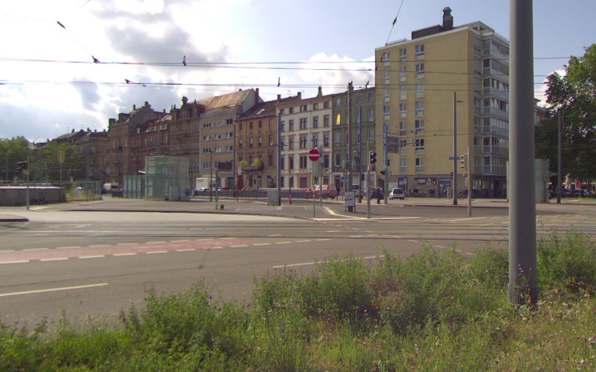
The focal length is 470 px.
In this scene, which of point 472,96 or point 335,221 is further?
point 472,96

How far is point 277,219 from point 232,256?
9.81 m

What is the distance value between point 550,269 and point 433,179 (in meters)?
62.4

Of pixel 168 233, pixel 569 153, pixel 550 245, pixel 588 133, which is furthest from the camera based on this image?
pixel 588 133

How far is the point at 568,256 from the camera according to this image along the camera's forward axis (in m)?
6.23

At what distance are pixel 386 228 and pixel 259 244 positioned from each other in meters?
5.79

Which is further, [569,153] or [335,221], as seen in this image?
[569,153]

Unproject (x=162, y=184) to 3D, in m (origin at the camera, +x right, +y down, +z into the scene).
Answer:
(-13.01, -0.17, 45.47)

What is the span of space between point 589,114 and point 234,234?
193ft

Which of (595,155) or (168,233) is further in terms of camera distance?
(595,155)

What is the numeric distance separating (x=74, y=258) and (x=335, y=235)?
704 cm

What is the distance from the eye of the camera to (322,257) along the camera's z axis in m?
9.85

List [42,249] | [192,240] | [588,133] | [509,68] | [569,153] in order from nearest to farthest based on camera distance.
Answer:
[509,68]
[42,249]
[192,240]
[569,153]
[588,133]

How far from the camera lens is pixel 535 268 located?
21.7ft

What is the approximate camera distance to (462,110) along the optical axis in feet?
208

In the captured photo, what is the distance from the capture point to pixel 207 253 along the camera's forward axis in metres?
10.2

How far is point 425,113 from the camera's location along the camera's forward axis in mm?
67536

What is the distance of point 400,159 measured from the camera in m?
70.7

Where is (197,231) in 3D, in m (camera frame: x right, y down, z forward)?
(-3.13, 1.38, 14.79)

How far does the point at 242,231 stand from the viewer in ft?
48.2

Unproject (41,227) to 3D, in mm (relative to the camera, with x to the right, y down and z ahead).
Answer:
(-8824, 1361, 16507)

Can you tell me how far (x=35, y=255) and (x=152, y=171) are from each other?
38.1m

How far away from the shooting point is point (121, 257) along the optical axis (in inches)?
387
